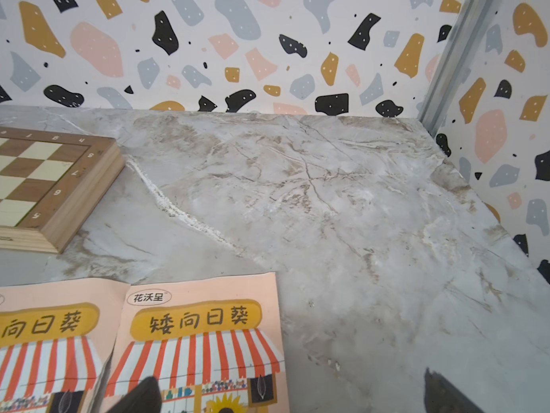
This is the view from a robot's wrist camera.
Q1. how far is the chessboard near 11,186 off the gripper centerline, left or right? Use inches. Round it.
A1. left by 9 inches

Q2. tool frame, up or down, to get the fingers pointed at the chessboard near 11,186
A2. up

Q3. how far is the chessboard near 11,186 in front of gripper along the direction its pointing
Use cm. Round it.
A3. 15 centimetres

